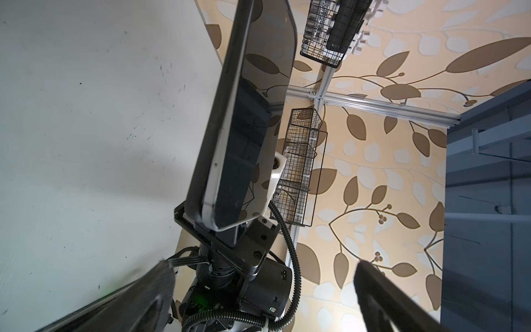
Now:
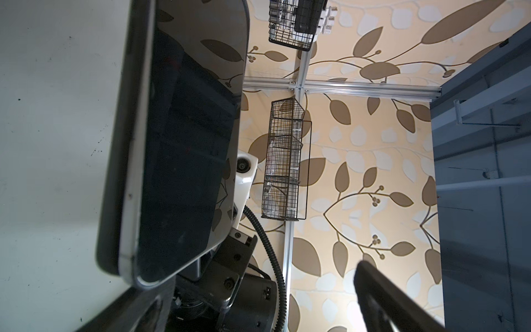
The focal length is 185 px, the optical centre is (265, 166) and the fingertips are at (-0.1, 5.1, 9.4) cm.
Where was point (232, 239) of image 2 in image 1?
[260, 223]
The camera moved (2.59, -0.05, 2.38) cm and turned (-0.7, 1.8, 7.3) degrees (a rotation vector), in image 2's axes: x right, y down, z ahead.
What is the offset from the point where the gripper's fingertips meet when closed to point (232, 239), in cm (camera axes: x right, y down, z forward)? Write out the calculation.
Same point in image 1: (260, 223)
Lens distortion: small
Corrected for the turn = (260, 223) rotated by (0.7, -1.8, -7.3) degrees = (261, 221)
Parallax in x = 261 - 232 = 29 px
Pixels from centre = 261 - 265 = -4 px
Depth = (focal length * move right - pixels from centre * move ahead) / parallax = (185 * 2.59 - (-4) * 2.38) / 29 = (479.15 - (-9.52)) / 29 = 488.67 / 29 = 16.9 cm
Right of the camera ~ -3.0 cm
Down from the camera ~ 6.2 cm
Offset = (right, down, depth) - fingertips = (-3.0, 6.2, 16.9) - (-0.1, 5.1, 9.4) = (-2.9, 1.1, 7.5) cm
Would the fingertips close on that exact spot? no
